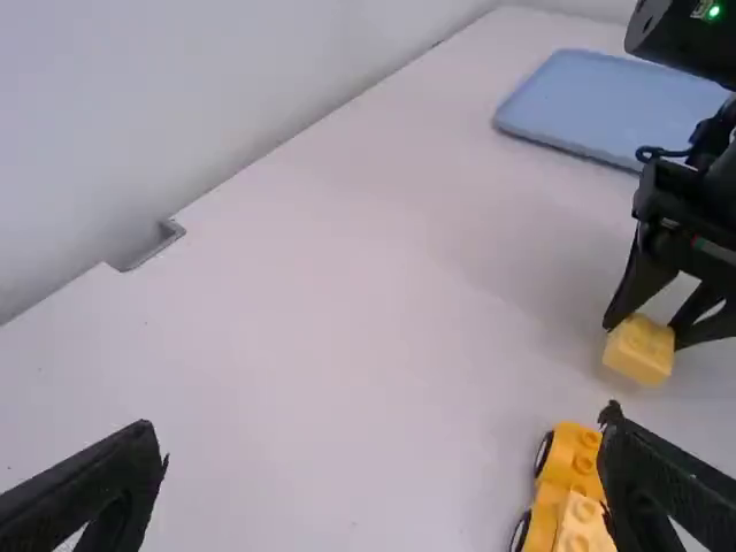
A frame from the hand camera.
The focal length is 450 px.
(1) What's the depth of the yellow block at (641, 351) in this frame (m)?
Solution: I'd estimate 0.272 m.
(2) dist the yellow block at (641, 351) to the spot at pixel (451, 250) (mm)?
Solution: Roughly 167 mm in a straight line.
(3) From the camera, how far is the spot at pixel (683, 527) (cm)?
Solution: Estimated at 7.0 cm.
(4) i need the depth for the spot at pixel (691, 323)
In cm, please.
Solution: 28.1 cm, roughly.
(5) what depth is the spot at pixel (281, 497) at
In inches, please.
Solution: Depth: 9.9 in.
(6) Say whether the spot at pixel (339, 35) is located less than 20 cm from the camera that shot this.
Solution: No
